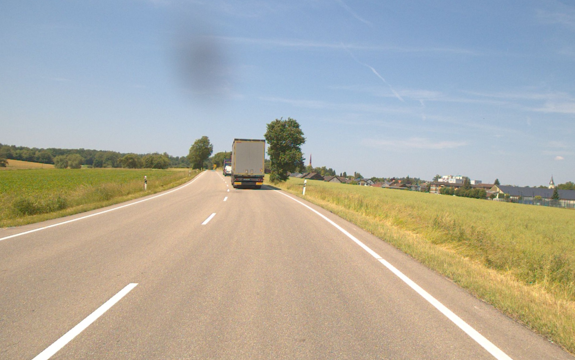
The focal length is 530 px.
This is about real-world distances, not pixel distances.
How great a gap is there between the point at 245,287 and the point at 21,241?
6712 millimetres

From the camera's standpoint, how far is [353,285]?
7215mm

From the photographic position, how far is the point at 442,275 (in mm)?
8070

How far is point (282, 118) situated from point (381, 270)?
2829 inches

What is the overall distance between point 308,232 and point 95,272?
252 inches

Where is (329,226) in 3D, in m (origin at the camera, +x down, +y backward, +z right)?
(1.27, -15.10, 1.21)

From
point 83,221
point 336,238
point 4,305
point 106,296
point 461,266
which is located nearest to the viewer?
point 4,305

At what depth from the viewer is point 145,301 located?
6324 millimetres

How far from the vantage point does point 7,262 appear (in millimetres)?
8869

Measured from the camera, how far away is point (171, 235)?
12.7m

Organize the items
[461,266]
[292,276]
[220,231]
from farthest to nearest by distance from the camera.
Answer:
[220,231] > [461,266] > [292,276]

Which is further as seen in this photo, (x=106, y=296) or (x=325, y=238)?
(x=325, y=238)

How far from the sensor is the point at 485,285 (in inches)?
290

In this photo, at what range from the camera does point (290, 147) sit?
78077 millimetres

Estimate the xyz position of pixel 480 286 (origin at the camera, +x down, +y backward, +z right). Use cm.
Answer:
(138, -718, 263)

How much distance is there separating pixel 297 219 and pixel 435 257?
27.4 ft

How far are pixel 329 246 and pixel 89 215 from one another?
9.79 m

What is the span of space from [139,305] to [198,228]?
26.8 ft

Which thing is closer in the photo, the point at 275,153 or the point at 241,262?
the point at 241,262

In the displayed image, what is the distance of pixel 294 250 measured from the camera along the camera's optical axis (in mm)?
10618

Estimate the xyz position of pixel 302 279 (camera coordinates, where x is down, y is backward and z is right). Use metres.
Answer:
(1.37, -7.65, 0.21)

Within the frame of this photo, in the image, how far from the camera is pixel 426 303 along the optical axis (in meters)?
6.31

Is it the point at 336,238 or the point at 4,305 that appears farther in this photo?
the point at 336,238
